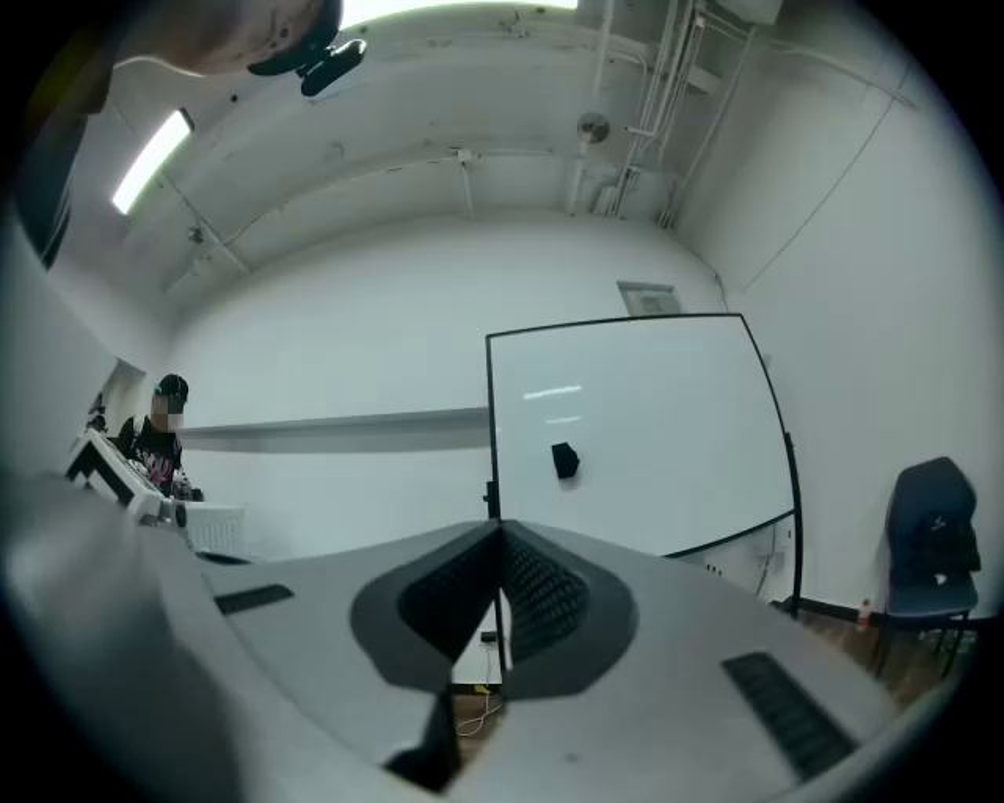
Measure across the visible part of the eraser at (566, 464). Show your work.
True span ≈ 12.0 cm
Endpoints: (562, 442), (570, 479)
Apparent span = √((570 − 562)² + (479 − 442)²) = 38 px
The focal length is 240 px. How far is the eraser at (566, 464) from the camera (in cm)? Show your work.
Distance from the camera = focal length × true span / apparent span = 240 × 12.0 / 38 = 75.8 cm
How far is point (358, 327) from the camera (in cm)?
118.6
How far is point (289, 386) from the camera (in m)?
1.068
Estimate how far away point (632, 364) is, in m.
0.813
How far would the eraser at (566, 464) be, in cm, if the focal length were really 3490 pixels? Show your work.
Distance from the camera = focal length × true span / apparent span = 3490 × 12.0 / 38 = 1102.1 cm
